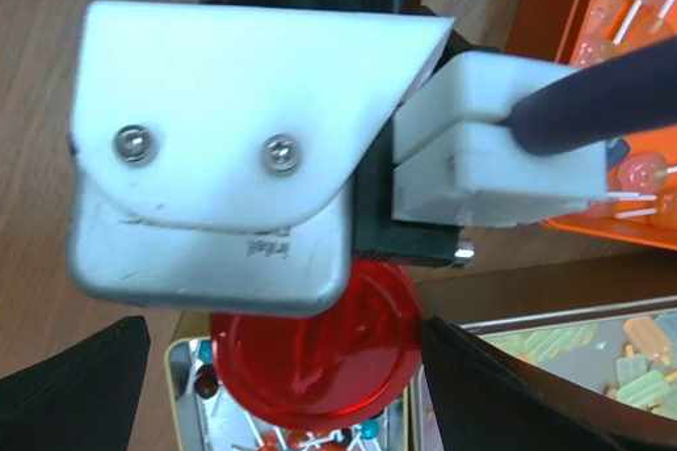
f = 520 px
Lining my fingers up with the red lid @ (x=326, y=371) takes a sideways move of 1.3 centimeters to the right.
